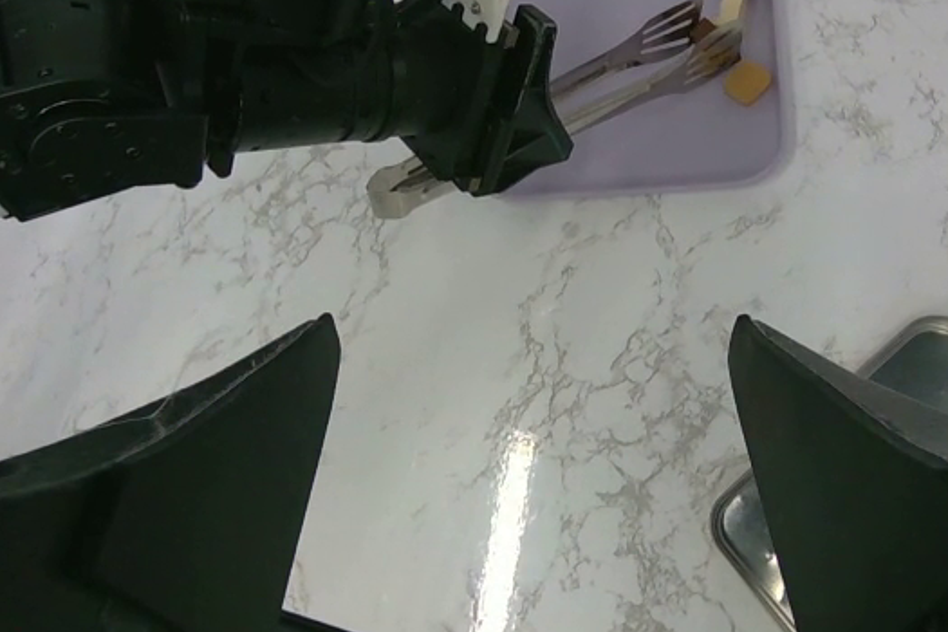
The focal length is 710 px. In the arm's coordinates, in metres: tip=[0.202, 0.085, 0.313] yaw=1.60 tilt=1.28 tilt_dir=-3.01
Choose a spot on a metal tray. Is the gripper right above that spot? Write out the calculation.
Metal tray: at (936, 362)
Spot straight below the gripper: (694, 462)
Gap right in the picture ≈ 0.138 m
Gap up in the picture ≈ 0.048 m
Picture right, in the arm's axes = (cos(yaw), sin(yaw)) = (cos(1.60), sin(1.60)) = (-0.029, 1.000)
Picture up, in the arm's axes = (-sin(yaw), cos(yaw)) = (-1.000, -0.029)
Move = gap right * picture right + gap up * picture up = 0.138 * (-0.029, 1.000) + 0.048 * (-1.000, -0.029) = (-0.052, 0.137) m
New position = tip + move = (0.202, 0.085) + (-0.052, 0.137) = (0.150, 0.222) m
Length of the move = sqrt((-0.052)^2 + 0.137^2) = 0.147 m
Lined up (within 0.02 m)? 0.147 >= 0.02, so no
